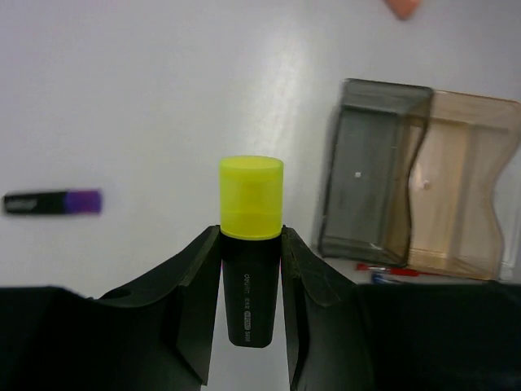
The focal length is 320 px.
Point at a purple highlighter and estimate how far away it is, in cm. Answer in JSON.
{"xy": [71, 201], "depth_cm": 33.4}
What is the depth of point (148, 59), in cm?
34.2
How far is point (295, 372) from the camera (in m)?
0.097
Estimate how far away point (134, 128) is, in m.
0.343
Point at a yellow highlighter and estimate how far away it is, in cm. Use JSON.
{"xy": [250, 179], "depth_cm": 12.6}
